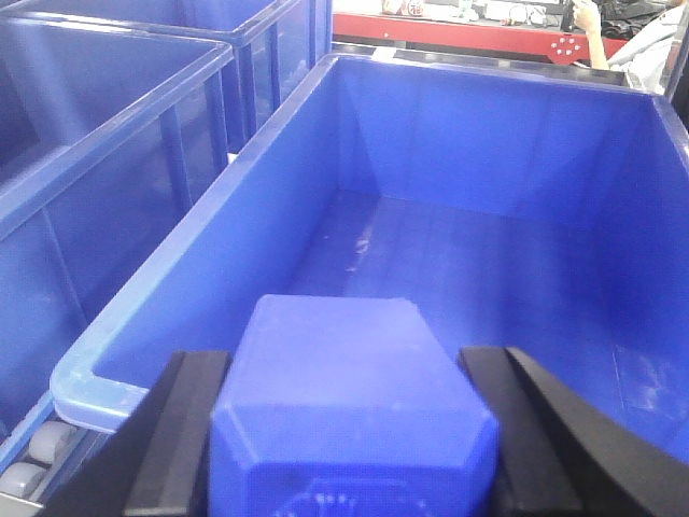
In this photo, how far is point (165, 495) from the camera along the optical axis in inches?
2.69

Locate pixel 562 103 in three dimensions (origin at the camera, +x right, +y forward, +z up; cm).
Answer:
(22.2, 54.6, 13.8)

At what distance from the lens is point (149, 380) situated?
302 mm

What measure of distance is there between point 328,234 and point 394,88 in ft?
0.57

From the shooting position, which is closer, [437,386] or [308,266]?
[437,386]

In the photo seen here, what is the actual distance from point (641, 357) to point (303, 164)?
0.33 m

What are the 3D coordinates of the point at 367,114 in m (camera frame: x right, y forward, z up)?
(0.027, 0.603, 0.142)

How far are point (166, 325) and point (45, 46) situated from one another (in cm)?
52.9

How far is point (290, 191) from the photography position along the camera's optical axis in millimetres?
485

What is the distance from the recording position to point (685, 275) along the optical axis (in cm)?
38.7

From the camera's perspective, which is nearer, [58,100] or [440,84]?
[440,84]

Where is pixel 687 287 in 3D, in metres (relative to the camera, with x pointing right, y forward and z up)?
(0.243, 0.380, -0.034)

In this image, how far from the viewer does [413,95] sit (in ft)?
1.90

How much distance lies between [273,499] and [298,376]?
0.062ft

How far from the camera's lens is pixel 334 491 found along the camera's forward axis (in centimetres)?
6.7

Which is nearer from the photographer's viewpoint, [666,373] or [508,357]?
[508,357]

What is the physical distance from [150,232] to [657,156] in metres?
0.47

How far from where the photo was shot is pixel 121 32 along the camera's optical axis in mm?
633

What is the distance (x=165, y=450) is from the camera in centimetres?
7.8

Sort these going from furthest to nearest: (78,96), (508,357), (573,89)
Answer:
1. (78,96)
2. (573,89)
3. (508,357)

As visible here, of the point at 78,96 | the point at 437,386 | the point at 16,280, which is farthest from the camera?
the point at 78,96

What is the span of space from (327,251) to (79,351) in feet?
1.09

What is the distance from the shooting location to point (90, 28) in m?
0.64
